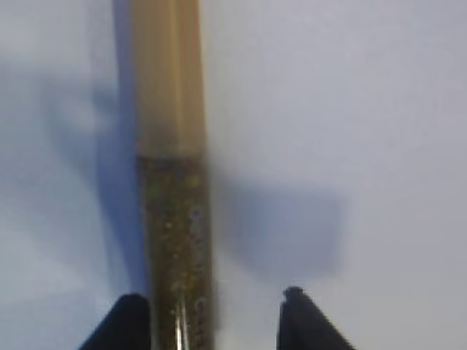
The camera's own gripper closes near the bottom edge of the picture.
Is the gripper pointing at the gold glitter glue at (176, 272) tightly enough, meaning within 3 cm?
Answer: Yes.
